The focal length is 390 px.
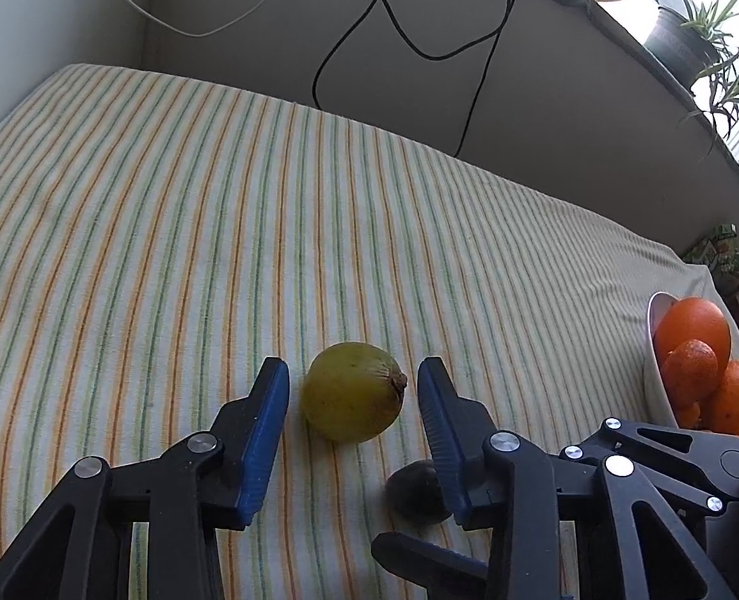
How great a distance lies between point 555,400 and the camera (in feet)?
0.599

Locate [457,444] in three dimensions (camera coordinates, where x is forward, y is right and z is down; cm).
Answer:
(8.3, 2.0, 3.3)

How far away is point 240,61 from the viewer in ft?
1.194

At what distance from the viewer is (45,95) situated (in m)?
0.151

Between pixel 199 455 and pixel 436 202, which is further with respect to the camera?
pixel 436 202

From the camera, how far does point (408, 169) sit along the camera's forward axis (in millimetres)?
237

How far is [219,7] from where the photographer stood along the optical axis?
1.011 ft

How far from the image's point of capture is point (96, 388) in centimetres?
10.3

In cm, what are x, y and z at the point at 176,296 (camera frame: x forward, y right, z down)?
(13.4, -7.1, 0.0)

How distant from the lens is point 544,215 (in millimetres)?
288

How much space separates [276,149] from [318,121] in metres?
0.048

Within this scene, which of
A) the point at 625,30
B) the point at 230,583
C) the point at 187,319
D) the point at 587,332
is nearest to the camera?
the point at 230,583

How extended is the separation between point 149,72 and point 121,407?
0.214 meters

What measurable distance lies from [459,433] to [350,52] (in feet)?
1.383

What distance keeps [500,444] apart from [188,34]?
462 mm

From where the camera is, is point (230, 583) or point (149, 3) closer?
point (230, 583)

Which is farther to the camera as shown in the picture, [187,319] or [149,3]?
[149,3]

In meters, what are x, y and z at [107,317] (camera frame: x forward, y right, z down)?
(0.116, -0.092, 0.008)

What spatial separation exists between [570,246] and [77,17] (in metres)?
0.423

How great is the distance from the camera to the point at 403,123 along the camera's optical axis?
0.463 meters

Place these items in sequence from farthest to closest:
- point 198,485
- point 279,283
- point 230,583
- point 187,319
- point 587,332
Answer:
point 587,332 > point 279,283 > point 187,319 > point 230,583 > point 198,485

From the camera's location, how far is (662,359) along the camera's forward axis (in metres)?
0.211

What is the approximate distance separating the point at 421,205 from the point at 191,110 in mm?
146
